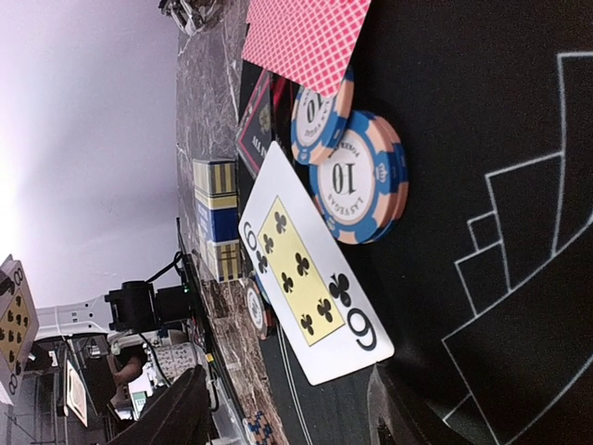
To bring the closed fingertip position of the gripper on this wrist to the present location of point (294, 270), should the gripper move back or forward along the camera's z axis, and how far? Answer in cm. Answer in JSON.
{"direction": "forward", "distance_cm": 3.2}

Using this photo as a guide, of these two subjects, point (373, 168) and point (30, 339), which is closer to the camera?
point (373, 168)

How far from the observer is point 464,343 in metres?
0.064

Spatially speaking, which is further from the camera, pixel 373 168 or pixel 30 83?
pixel 30 83

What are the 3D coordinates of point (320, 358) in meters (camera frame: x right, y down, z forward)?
(0.013, 0.054, 0.120)

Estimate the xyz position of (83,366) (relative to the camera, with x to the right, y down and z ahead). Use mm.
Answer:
(-672, 471, 823)

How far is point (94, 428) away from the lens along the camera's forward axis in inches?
161.72

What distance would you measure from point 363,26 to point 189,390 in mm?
115

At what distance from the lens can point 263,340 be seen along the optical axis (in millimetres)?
205

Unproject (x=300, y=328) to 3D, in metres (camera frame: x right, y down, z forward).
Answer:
(0.005, 0.044, 0.129)

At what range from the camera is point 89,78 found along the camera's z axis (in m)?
0.452

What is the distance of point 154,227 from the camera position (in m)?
0.664

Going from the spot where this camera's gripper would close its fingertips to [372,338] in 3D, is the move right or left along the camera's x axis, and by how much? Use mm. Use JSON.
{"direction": "right", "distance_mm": 26}

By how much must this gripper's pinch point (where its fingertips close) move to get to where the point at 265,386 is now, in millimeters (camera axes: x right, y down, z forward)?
(-19, 79, 140)

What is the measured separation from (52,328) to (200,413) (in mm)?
486

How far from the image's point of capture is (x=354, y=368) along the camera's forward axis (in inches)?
4.02

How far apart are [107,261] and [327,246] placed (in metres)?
0.699

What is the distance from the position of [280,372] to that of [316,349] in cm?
8.0

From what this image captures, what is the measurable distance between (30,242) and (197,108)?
53.6 centimetres

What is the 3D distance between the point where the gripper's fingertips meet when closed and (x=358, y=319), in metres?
0.031

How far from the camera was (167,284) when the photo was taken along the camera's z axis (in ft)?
2.357

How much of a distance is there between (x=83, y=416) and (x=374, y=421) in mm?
5387

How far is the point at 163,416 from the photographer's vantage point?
0.204ft

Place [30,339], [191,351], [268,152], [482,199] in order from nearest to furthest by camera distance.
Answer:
[482,199] → [268,152] → [30,339] → [191,351]

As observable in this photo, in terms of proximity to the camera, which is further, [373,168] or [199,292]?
[199,292]

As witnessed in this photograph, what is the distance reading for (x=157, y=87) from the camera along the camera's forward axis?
52.0cm

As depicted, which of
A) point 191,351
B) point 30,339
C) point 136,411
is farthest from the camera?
point 136,411
